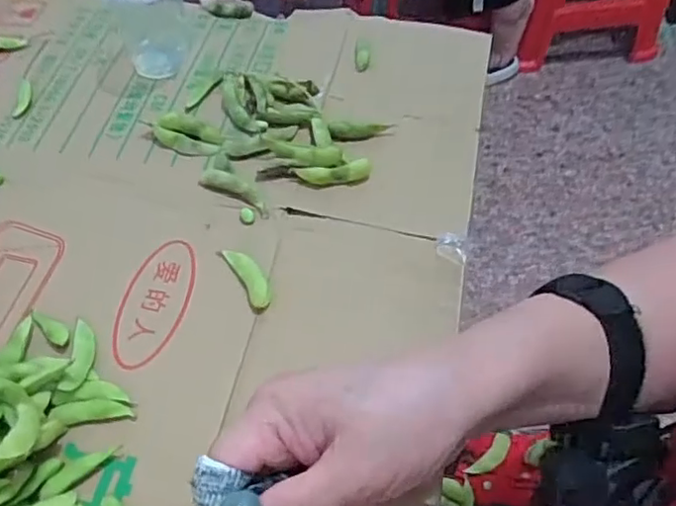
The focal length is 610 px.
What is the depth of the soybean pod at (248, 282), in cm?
37.7
